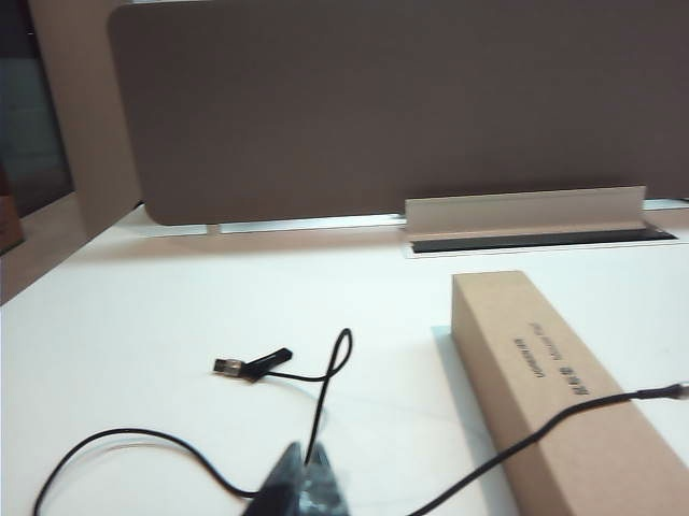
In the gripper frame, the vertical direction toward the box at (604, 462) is down.
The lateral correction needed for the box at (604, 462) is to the right.
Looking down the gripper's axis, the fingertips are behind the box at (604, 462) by 9.9cm.
